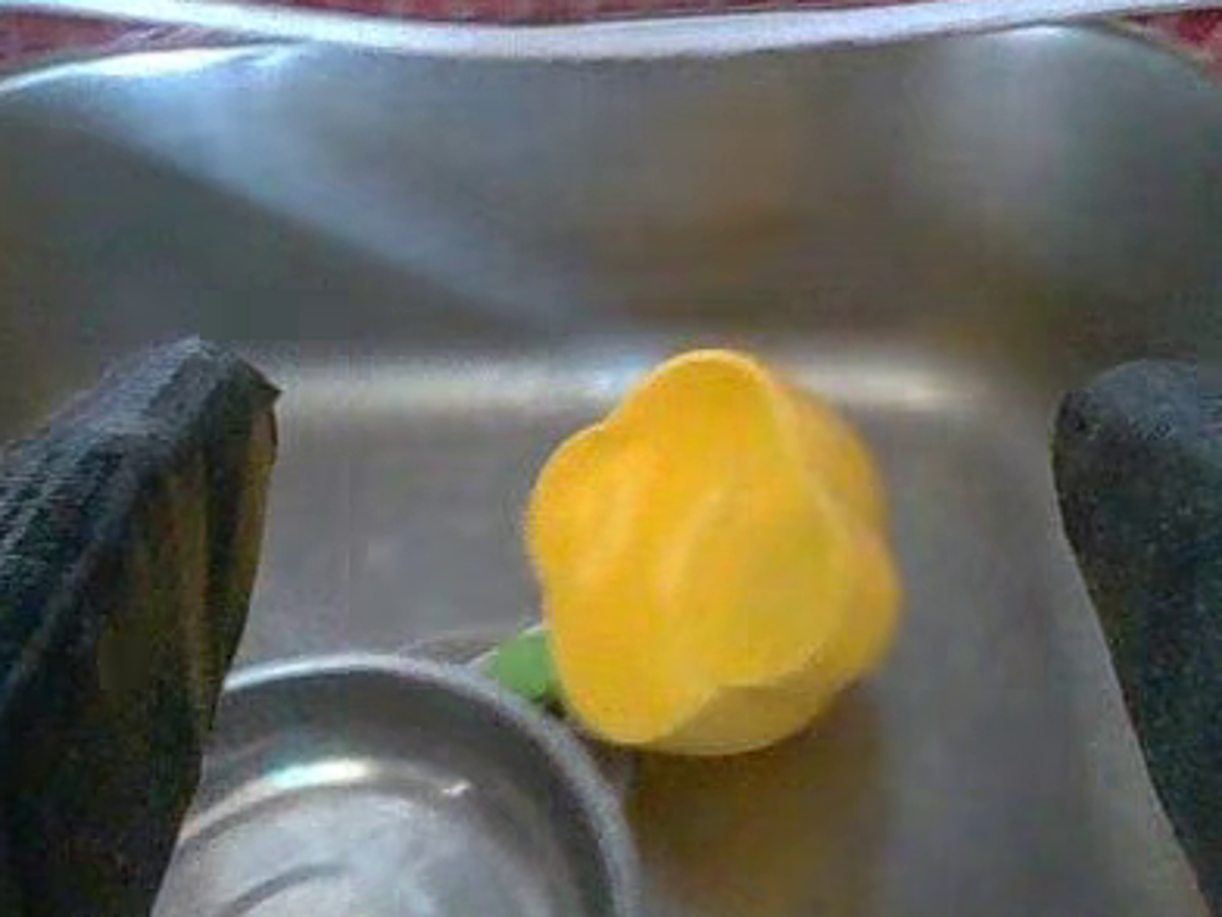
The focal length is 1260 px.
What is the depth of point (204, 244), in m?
0.430
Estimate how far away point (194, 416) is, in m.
0.086
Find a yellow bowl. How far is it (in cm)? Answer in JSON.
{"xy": [709, 550], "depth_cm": 32.2}
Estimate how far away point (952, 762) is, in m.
0.330
